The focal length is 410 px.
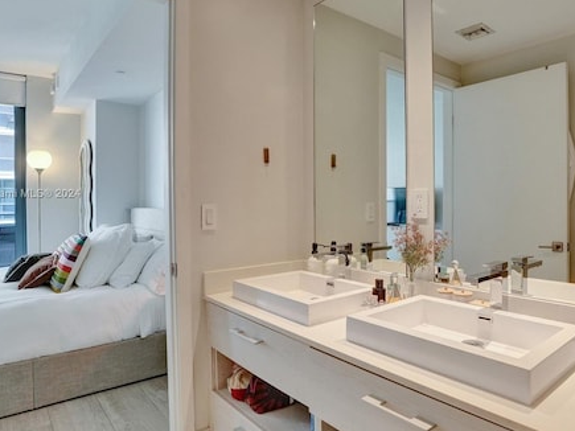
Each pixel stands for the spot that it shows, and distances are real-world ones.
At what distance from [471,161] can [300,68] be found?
113cm

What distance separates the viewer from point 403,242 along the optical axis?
65.6 inches

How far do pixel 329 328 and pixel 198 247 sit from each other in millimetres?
812

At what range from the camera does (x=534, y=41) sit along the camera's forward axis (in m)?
1.36

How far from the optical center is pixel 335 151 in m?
2.17

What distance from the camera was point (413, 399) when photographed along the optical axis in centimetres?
104

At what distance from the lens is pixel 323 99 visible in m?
2.20

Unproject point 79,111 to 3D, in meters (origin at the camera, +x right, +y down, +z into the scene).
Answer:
(-2.44, -1.25, 5.20)

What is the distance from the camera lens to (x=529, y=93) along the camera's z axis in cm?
140

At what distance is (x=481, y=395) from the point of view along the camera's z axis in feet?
3.03

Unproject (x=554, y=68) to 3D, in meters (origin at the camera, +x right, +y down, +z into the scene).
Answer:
(0.93, -0.51, 1.32)

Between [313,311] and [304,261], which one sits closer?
[313,311]

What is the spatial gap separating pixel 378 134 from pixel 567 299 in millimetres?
1067

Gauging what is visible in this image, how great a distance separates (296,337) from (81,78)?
3345 mm

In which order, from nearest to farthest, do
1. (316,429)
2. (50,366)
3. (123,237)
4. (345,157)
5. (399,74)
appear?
1. (316,429)
2. (399,74)
3. (345,157)
4. (50,366)
5. (123,237)

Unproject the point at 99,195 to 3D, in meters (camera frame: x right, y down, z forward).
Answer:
(-1.98, -0.23, 4.68)

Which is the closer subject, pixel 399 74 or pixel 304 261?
pixel 399 74

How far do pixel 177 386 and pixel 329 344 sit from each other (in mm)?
1017

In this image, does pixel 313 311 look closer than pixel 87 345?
Yes

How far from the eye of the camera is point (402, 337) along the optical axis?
44.4 inches

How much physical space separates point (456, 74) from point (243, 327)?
135 centimetres

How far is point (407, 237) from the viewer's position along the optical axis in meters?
1.66

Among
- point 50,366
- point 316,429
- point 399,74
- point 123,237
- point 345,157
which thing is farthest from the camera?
point 123,237
